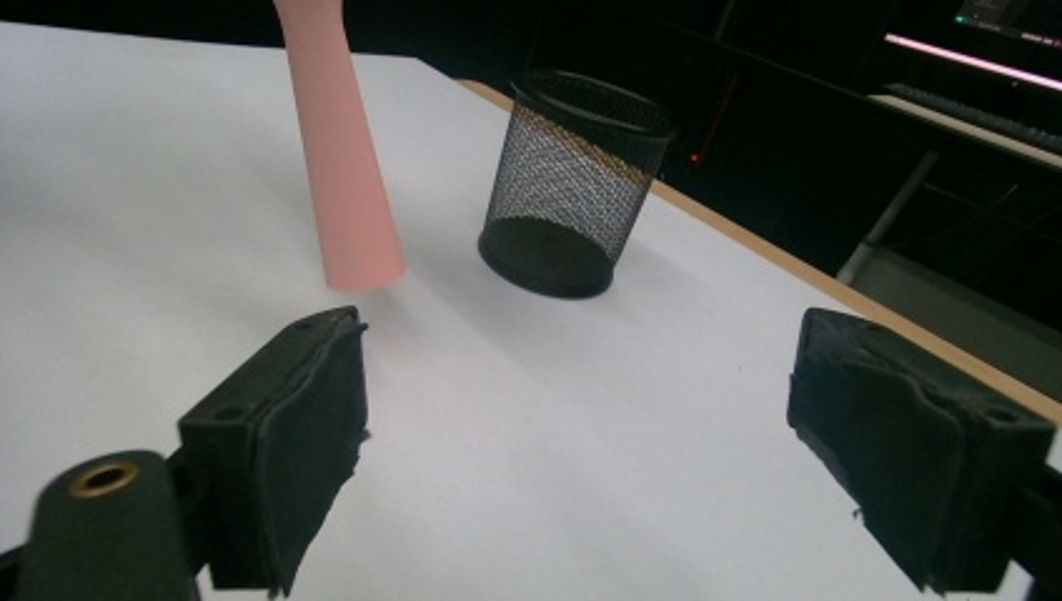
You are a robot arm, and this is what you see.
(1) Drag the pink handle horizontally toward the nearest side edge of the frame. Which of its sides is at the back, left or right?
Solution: right
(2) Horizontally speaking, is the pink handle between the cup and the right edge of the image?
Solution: no
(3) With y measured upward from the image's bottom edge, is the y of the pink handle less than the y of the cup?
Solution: yes
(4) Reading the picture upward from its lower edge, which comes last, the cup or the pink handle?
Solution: the cup
